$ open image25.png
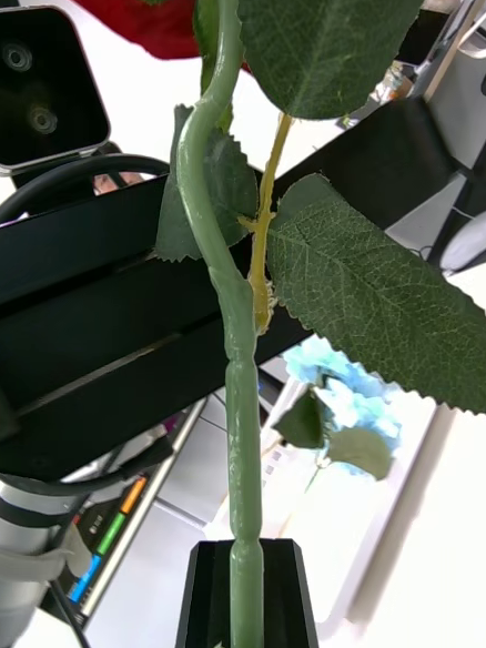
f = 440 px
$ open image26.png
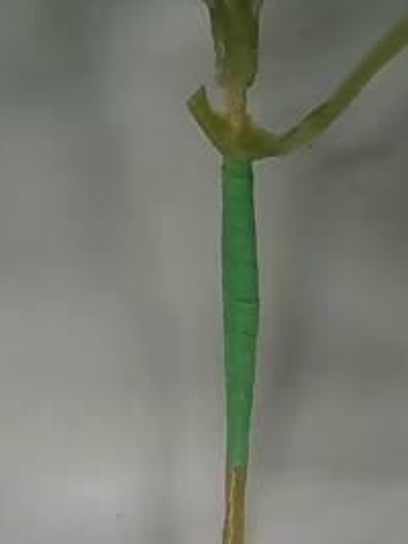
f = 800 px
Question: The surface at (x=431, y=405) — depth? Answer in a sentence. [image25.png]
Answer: The estimated depth of the surface at (x=431, y=405) from the camera is 500 mm.

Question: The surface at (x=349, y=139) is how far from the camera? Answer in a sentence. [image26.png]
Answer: Looking through the camera, the surface at (x=349, y=139) is about 104 mm away.

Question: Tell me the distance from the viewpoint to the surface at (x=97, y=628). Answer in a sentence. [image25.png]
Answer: The camera's distance to the surface at (x=97, y=628) comes out to 2000 mm.

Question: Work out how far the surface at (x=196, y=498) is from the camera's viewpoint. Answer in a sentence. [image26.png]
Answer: Measured from the camera, the surface at (x=196, y=498) is 128 mm away.

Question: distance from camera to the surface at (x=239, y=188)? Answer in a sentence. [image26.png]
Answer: The z-distance from the camera to the surface at (x=239, y=188) is 105 mm.

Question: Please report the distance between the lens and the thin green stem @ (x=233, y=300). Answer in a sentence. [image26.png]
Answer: The estimated depth of the thin green stem @ (x=233, y=300) from the camera is 113 mm.

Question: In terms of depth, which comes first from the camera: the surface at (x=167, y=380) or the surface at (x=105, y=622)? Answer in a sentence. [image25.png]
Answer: The nearer to the camera, of the surface at (x=167, y=380) and the surface at (x=105, y=622), is the surface at (x=167, y=380).

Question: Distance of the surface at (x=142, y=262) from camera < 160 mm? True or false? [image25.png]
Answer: True.

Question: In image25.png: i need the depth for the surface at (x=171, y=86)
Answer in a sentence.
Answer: Relative to the camera, the surface at (x=171, y=86) sits at a depth of 2332 mm.

